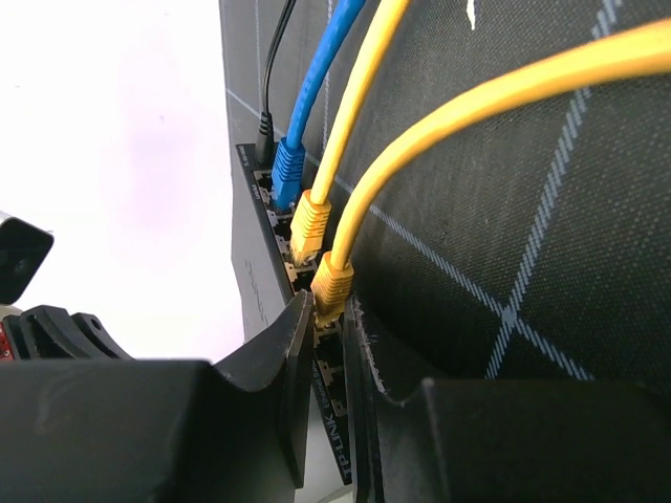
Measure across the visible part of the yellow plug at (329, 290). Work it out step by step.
Actual span: about 1.4 cm
Opposite edges: (311, 284), (347, 296)
Apparent span = sqrt((347 - 311)^2 + (296 - 284)^2) = 38 px
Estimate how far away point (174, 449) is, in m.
0.03
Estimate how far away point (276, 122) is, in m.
0.22
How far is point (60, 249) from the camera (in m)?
0.41
